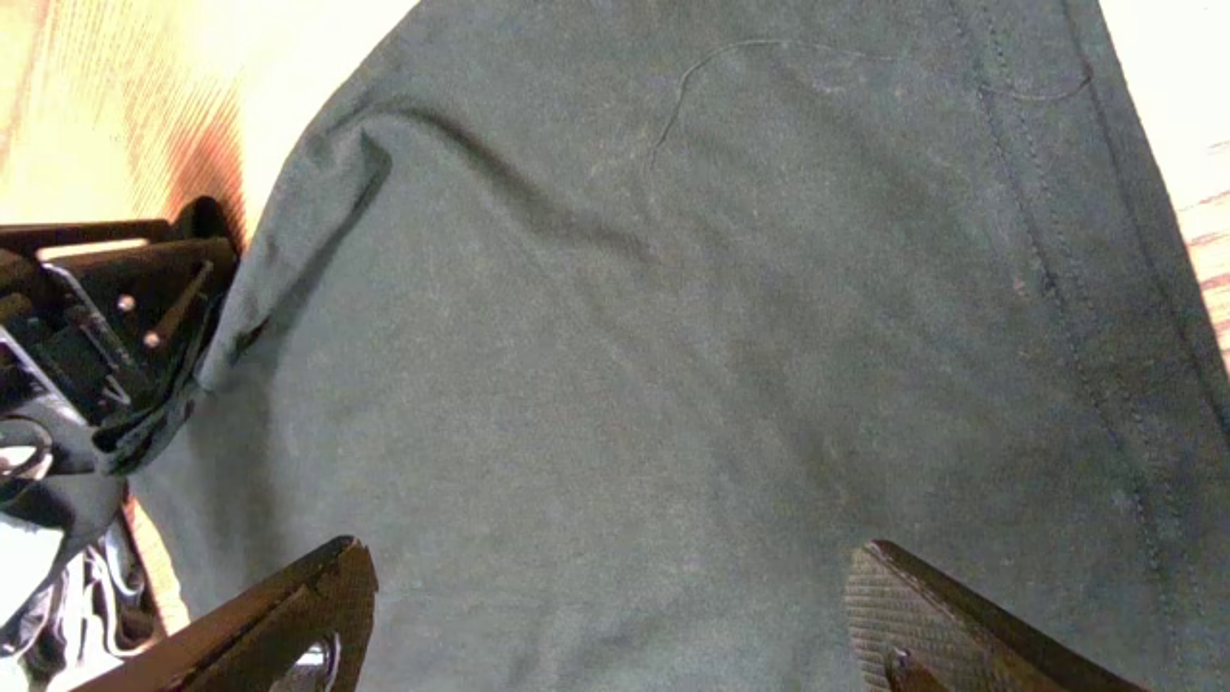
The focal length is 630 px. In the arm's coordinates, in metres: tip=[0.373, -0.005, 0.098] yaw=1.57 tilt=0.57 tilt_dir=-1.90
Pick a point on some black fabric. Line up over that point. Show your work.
Black fabric: at (671, 329)
Where the gripper would land: (802, 382)
Gap right in the picture ≈ -0.043 m
Gap up in the picture ≈ 0.010 m
Picture right, in the arm's axes = (cos(yaw), sin(yaw)) = (cos(1.57), sin(1.57)) = (0.001, 1.000)
Picture up, in the arm's axes = (-sin(yaw), cos(yaw)) = (-1.000, 0.001)
Move = gap right * picture right + gap up * picture up = -0.043 * (0.001, 1.000) + 0.010 * (-1.000, 0.001) = (-0.010, -0.043) m
New position = tip + move = (0.373, -0.005) + (-0.010, -0.043) = (0.363, -0.048) m
Distance to move = sqrt((-0.010)^2 + (-0.043)^2) = 0.044 m
Lined up before the move (within 0.02 m)? 0.044 >= 0.02, so no
